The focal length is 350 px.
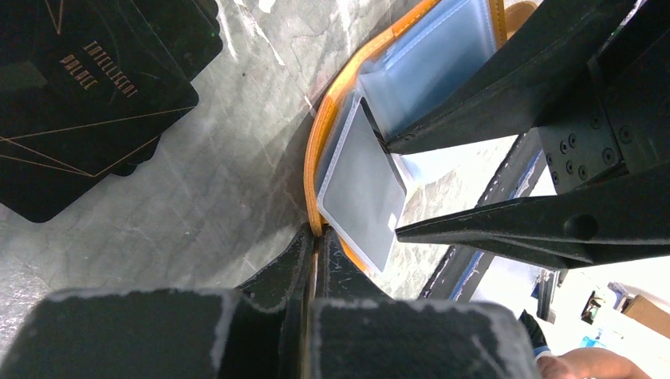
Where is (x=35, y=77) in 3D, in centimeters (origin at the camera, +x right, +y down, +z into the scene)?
(-6.8, -2.5, 7.7)

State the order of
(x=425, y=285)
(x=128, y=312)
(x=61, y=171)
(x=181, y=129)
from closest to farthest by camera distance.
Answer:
(x=128, y=312) → (x=61, y=171) → (x=181, y=129) → (x=425, y=285)

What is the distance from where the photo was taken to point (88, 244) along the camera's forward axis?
10.2cm

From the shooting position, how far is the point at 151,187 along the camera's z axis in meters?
0.109

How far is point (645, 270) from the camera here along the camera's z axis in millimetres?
1725

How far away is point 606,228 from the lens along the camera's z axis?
99 millimetres

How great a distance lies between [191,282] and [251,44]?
9.1cm

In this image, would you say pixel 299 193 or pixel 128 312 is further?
pixel 299 193

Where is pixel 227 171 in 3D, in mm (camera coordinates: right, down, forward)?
(-40, -7, 127)

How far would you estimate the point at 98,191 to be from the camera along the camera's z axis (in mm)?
99

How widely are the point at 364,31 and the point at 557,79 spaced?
0.266ft

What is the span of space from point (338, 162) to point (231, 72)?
52mm

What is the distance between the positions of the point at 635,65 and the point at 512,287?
531 mm

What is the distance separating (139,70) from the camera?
0.091m

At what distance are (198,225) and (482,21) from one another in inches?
5.97

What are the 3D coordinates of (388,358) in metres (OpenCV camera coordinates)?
(0.005, 0.015, 0.030)

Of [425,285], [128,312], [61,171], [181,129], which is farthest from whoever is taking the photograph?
[425,285]

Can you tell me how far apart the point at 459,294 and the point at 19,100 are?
36.9 cm

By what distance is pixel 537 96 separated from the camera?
5.67 inches

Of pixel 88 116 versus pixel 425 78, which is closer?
pixel 88 116

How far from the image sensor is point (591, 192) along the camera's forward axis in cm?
10.4

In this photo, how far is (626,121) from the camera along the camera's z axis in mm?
118

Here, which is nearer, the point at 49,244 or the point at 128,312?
the point at 128,312
